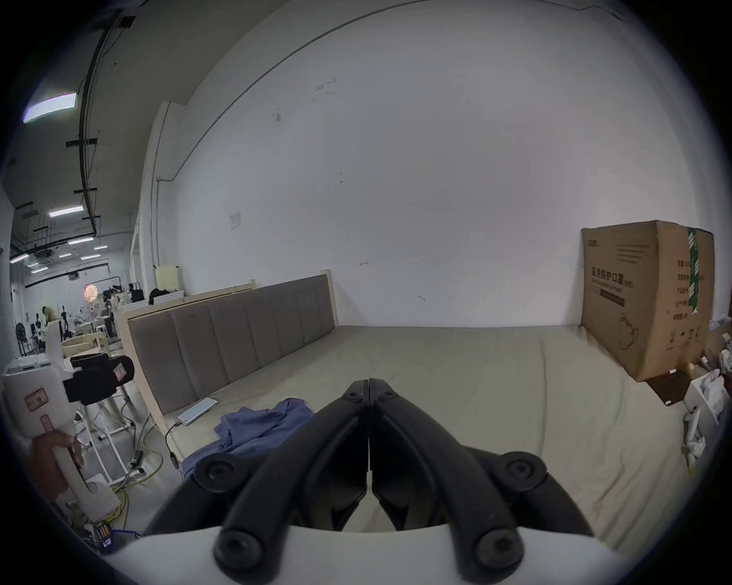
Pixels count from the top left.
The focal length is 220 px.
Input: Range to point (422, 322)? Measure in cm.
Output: Its depth is about 120.0 cm.
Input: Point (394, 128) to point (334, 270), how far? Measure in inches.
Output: Best guess: 38.6 in.
